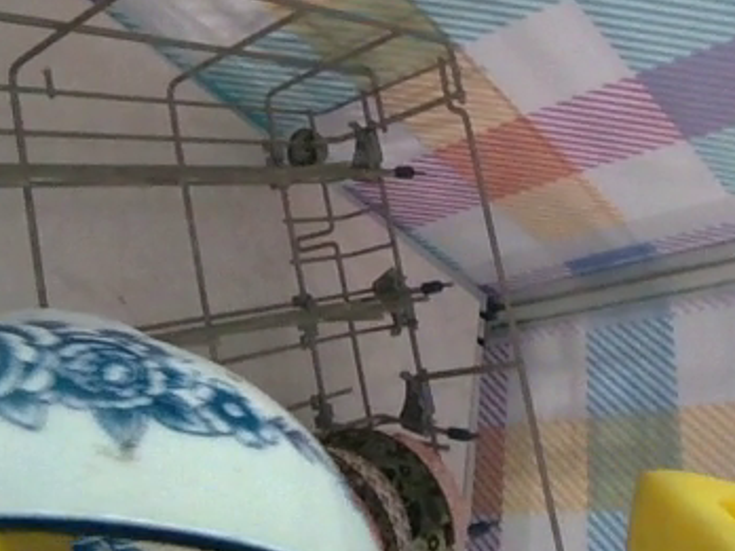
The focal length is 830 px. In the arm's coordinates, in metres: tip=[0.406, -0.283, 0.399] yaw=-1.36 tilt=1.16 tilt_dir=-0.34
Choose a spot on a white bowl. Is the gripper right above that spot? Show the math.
White bowl: pixel (60, 423)
Where the gripper would land: (334, 520)
Error right in the image ~ -0.031 m
Error up in the image ~ 0.008 m
Image right, in the arm's axes = (cos(yaw), sin(yaw)) = (cos(-1.36), sin(-1.36)) = (0.209, -0.978)
Image up, in the arm's axes = (-sin(yaw), cos(yaw)) = (0.978, 0.209)
Move = error right * image right + error up * image up = -0.031 * (0.209, -0.978) + 0.008 * (0.978, 0.209) = (0.001, 0.032) m
Target = tip + move = (0.406, -0.283) + (0.001, 0.032) = (0.407, -0.251) m
Length of the move = sqrt(0.001**2 + 0.032**2) = 0.032 m
Lined up (within 0.02 m)? 0.032 >= 0.02, so no
